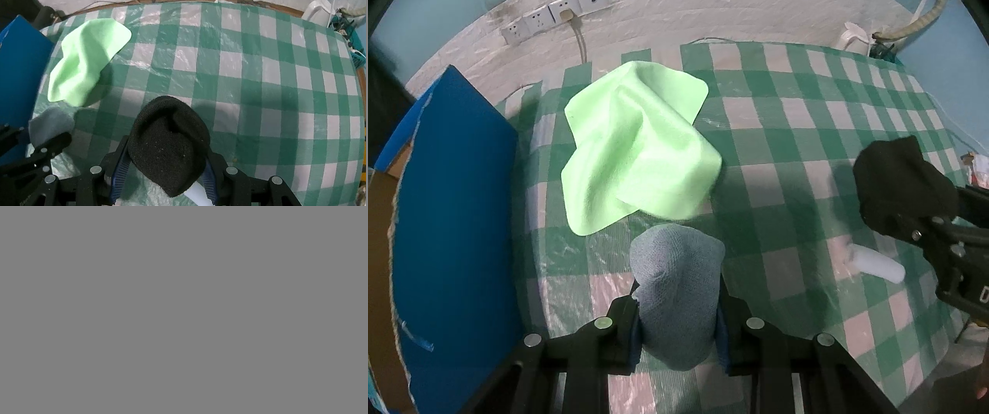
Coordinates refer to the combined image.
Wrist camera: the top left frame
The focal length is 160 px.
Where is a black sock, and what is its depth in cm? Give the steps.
Position in the image: (169, 141)
Opposite edges: (143, 174), (196, 113)
Apparent span = √((196 - 143)² + (174 - 113)²) = 81 px
True span ≈ 5.0 cm
Depth = focal length · true span / apparent span = 160 · 5.0 / 81 = 9.9 cm
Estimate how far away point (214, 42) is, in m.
0.196
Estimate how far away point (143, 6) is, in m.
0.217
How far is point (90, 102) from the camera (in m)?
0.206
